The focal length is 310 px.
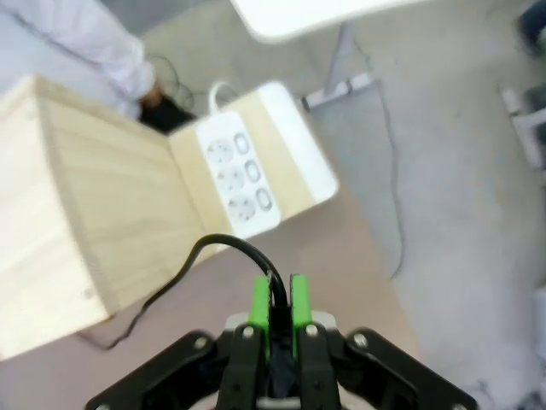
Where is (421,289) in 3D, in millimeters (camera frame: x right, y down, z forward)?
(753, 399, 1422)

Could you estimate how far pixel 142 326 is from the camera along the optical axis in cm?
52.3

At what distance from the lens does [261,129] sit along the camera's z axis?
0.456 m

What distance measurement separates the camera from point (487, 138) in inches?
54.24

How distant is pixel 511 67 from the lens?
1353 mm

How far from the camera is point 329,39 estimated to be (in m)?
1.419

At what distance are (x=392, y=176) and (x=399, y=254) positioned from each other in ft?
1.272

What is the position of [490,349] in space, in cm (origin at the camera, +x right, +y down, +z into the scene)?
(129.3, 82.4, 138.7)

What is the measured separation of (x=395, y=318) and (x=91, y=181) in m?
0.501

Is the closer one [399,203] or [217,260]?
[217,260]

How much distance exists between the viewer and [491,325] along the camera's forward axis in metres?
1.386

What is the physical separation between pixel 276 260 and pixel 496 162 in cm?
153.7

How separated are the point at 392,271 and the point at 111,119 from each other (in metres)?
1.428

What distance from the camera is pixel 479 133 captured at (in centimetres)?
138.1

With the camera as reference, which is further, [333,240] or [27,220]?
[333,240]

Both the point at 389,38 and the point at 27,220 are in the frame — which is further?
the point at 389,38

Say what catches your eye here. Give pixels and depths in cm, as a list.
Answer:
- white power strip [243,175]: 41.6 cm

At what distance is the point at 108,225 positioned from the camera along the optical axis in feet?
0.717
